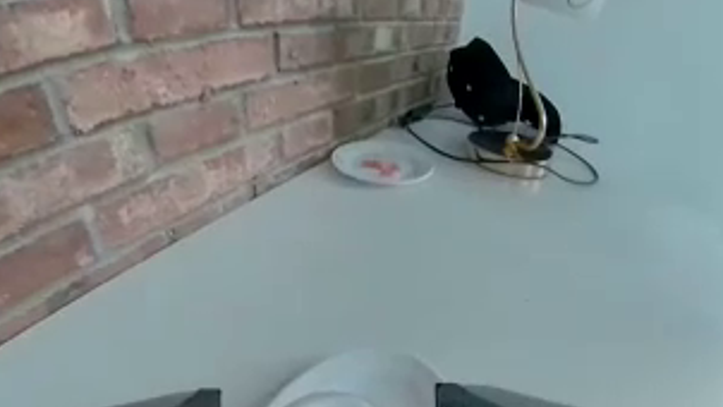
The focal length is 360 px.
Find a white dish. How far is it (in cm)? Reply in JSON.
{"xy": [381, 163], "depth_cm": 53.4}
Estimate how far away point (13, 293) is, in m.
0.239
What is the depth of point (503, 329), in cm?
28.6
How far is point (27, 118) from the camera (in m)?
0.214
